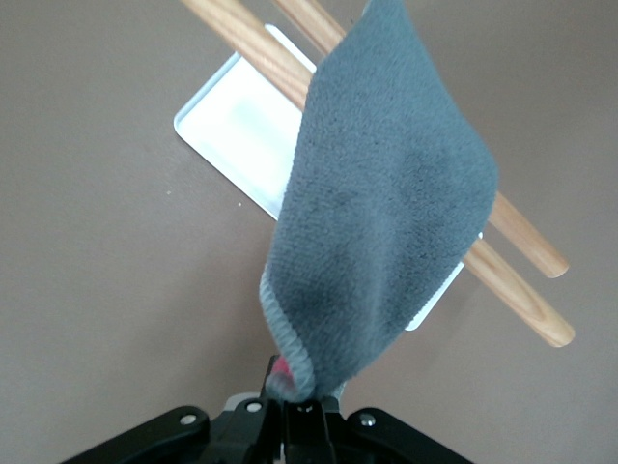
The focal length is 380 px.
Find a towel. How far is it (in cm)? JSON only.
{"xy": [386, 222], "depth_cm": 13.7}
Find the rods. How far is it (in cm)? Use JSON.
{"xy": [253, 46], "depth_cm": 14.4}
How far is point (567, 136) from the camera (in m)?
0.337
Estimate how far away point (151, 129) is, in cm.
25.9
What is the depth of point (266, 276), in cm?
12.5
